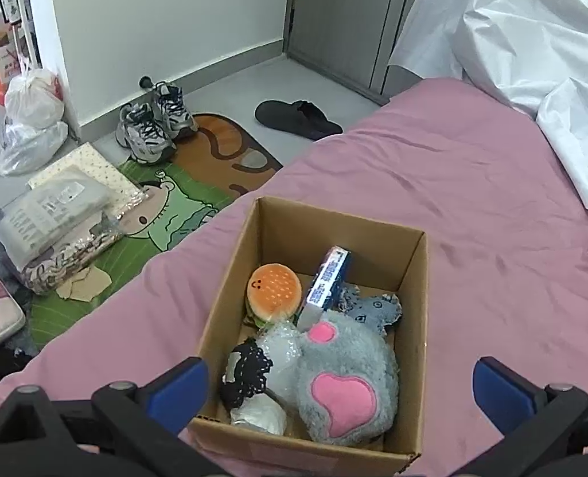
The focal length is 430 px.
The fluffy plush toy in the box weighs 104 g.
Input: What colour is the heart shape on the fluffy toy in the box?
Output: The heart shape is pink.
Input: How much further away from here is the point at (41, 43) than the point at (324, 226) (centimetres)? Round it. Answer in JSON.
Output: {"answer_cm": 70}
Input: Compute the depth of the point at (408, 237) in camera coordinates. Measure in centimetres. Round it. Answer in JSON.
Output: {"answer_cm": 36}
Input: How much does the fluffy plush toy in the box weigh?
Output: The fluffy plush toy weighs 104 g.
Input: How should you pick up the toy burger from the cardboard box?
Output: Grip it gently around its sides and lift it straight up, so it isn't squashed and doesn't catch on the things beside it.
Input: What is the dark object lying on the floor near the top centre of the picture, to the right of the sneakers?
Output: It is a dark slipper or sandal.
Input: does the blue-printed carton located at (326, 282) sit further than 87 centimeters away from the lens
Answer in JSON.
Output: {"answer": false}
